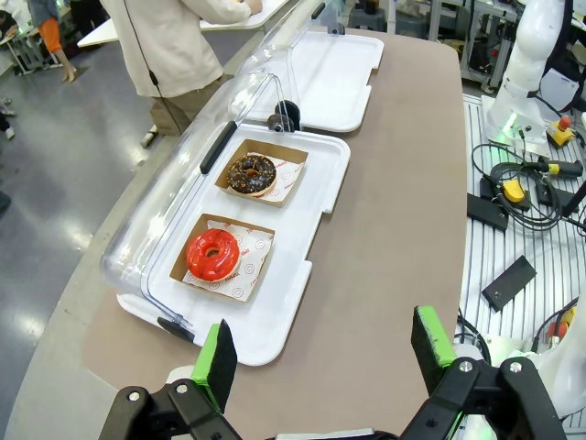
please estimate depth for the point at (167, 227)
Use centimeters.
39.1 centimeters
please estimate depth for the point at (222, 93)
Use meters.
0.528 meters
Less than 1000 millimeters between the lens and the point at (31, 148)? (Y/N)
N
